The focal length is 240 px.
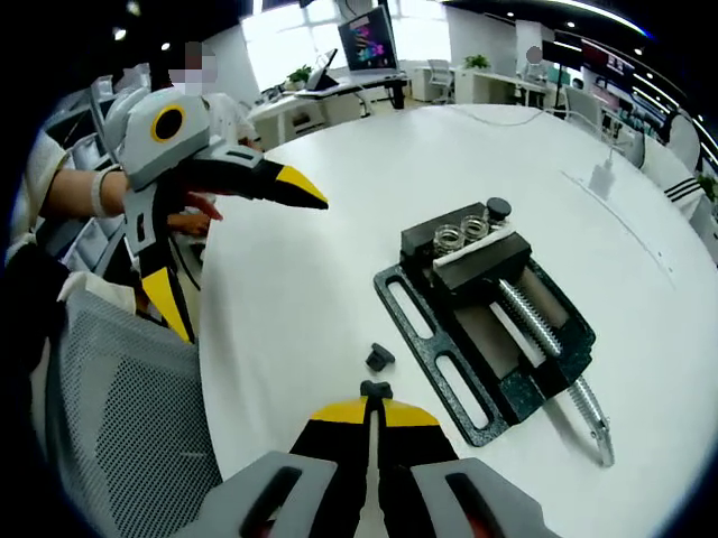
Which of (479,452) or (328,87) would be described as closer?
(479,452)

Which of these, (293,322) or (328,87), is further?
(328,87)

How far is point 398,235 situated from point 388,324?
0.094 m

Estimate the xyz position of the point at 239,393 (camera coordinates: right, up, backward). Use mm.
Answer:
(-105, -88, -155)

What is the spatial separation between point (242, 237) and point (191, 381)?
0.191 meters

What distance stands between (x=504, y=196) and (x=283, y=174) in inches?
9.68

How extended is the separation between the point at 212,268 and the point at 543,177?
485mm

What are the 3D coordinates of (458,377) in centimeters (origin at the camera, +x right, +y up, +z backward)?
(5.7, -6.1, -13.9)

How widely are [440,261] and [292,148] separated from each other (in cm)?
48.6

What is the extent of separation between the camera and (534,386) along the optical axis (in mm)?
105

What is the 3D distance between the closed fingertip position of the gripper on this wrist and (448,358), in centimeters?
5.5

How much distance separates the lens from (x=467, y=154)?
32.1cm

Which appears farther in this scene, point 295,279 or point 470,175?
point 470,175

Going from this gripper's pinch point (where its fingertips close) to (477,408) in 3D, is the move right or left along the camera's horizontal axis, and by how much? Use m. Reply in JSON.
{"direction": "right", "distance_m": 0.063}

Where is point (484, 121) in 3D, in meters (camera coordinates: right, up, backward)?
(0.281, 0.402, -0.436)

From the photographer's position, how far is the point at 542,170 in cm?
27.7

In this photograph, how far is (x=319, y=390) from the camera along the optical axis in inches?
5.93

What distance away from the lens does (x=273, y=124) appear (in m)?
2.002

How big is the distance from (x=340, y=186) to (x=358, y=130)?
263 mm

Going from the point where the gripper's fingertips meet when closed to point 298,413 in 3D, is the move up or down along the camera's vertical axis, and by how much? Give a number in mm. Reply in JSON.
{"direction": "down", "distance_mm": 28}

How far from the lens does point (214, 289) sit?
229mm

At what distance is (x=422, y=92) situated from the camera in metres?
2.965

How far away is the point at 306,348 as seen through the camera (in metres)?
0.172

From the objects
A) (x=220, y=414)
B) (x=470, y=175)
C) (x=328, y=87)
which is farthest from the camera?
(x=328, y=87)

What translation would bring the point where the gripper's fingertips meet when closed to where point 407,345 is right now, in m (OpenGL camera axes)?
(0.022, 0.019, -0.035)

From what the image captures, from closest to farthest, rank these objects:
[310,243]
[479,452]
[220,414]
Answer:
[479,452]
[220,414]
[310,243]

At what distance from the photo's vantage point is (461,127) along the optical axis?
0.407 metres
